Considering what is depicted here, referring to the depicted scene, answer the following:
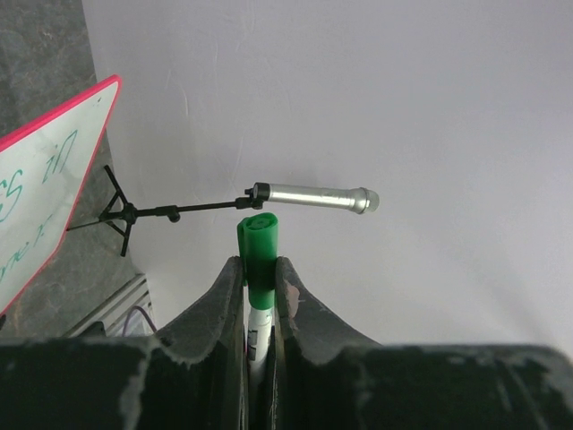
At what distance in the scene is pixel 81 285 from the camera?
0.649 meters

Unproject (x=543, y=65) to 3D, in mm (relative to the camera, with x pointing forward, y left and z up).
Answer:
(744, -477, 277)

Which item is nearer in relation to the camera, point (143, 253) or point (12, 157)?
point (12, 157)

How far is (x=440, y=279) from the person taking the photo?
2.762 feet

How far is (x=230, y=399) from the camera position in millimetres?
84

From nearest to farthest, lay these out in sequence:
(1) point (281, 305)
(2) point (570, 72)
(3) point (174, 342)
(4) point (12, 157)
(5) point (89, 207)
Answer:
1. (3) point (174, 342)
2. (1) point (281, 305)
3. (4) point (12, 157)
4. (5) point (89, 207)
5. (2) point (570, 72)

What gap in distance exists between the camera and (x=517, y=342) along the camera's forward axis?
0.865 m

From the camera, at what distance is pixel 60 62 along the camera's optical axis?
643mm

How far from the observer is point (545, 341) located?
863 millimetres

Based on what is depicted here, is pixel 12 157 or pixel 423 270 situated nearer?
pixel 12 157

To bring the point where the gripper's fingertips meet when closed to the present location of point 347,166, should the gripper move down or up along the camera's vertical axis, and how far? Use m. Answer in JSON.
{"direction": "up", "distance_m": 0.119}

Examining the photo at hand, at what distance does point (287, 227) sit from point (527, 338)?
575mm

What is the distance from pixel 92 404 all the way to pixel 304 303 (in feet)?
0.234

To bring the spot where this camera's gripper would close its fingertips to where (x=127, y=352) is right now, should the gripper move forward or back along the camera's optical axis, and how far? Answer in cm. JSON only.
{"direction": "back", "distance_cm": 11.4}

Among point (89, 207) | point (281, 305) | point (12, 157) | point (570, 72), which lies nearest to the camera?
point (281, 305)

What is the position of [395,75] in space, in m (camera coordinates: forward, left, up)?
(0.763, -0.209, 0.270)

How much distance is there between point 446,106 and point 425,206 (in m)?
0.200

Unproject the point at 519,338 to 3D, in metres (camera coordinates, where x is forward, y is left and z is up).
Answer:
(0.864, -0.505, -0.268)

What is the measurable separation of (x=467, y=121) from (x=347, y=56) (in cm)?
26.5

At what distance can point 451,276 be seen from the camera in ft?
2.754

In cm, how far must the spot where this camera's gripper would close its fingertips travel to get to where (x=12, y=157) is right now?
22.4

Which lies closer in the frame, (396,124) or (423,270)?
(396,124)

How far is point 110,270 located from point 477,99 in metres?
0.788

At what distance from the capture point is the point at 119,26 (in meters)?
0.768

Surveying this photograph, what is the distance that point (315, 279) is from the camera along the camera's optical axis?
0.854 m

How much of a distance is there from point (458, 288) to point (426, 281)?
0.069 metres

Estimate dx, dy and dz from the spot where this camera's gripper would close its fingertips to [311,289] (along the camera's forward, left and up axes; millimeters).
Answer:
(713, -64, -146)
